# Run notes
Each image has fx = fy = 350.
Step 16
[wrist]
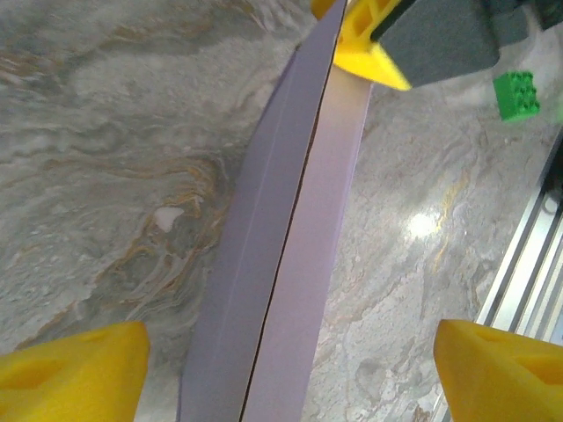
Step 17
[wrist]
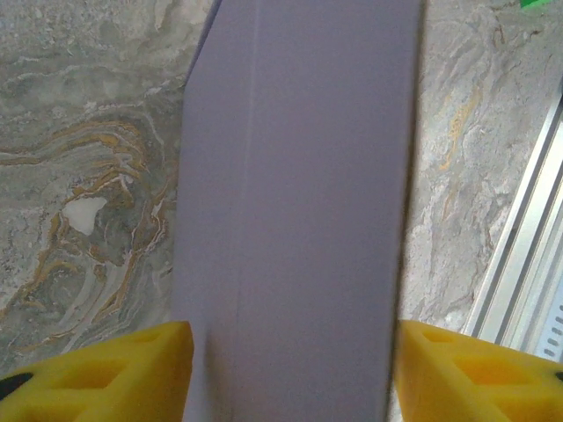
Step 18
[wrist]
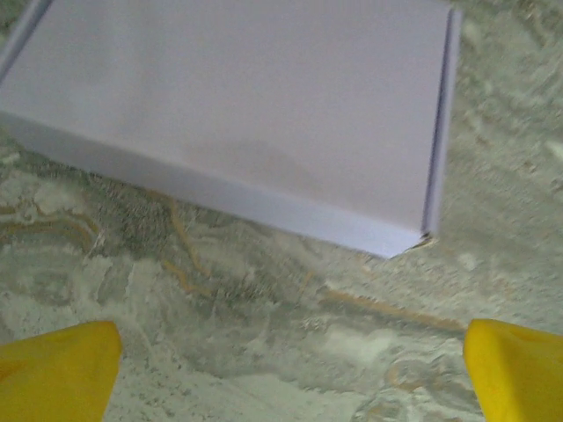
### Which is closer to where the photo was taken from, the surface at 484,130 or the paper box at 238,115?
the paper box at 238,115

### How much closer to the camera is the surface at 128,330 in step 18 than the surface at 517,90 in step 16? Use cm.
19.7 cm

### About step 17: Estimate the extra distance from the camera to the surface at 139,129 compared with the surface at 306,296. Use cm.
12.7 cm

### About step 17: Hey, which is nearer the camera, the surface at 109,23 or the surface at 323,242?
the surface at 323,242

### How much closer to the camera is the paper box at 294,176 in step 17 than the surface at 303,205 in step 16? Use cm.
6.9 cm

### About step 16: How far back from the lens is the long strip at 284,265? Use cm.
12.8 cm

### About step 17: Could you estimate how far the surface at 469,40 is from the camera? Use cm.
26.5 cm

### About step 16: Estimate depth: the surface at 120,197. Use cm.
26.1 cm

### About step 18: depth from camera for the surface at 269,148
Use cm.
15.2 cm

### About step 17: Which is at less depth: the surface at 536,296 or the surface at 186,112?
the surface at 186,112

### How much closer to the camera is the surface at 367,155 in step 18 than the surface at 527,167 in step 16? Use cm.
21.6 cm

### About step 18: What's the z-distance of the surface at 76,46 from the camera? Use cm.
14.9 cm

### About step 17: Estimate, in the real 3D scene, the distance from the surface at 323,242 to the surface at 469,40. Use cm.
28.1 cm

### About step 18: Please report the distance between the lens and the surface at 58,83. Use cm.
14.3 cm

